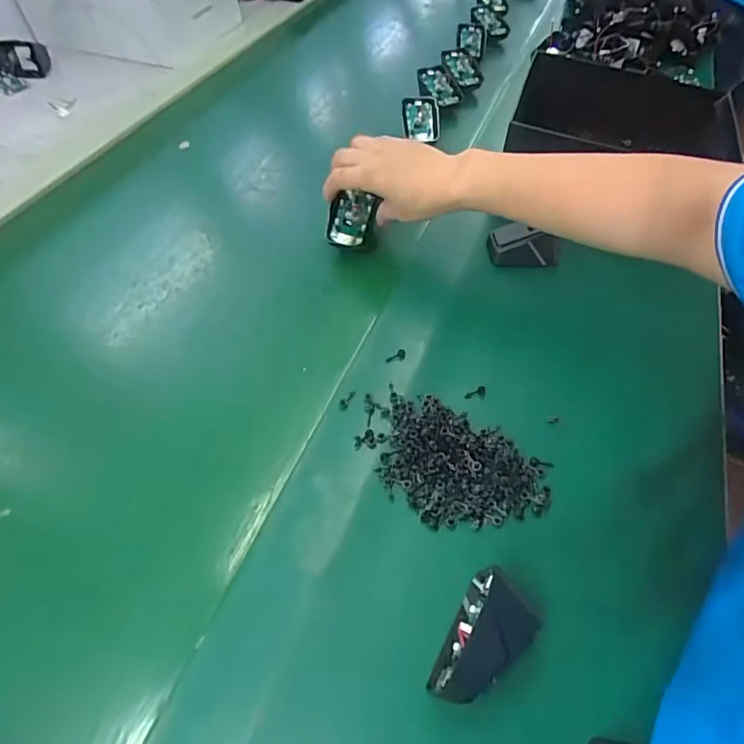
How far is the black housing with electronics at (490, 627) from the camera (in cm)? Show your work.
Opposite edges: (500, 569), (442, 700)
Real size ≈ 8.0 cm
Size in the image = sqrt((500 - 442)^2 + (700 - 569)^2) = 143 px
Focal length ≈ 510 px
Distance from the camera = focal length * real size / size in the image = 510 * 8.0 / 143 = 28.5 cm
